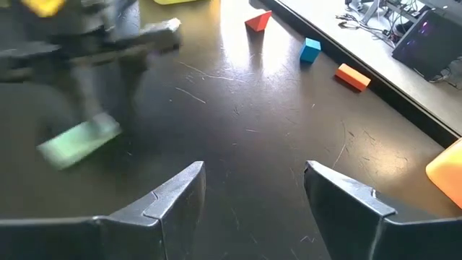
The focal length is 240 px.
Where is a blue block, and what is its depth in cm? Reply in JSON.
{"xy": [312, 47], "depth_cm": 44.4}
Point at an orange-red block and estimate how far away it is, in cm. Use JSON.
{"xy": [347, 73], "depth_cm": 44.2}
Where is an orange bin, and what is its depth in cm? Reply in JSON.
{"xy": [443, 169], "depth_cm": 31.8}
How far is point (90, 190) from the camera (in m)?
0.234
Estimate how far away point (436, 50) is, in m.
2.303
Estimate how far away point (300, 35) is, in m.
0.528
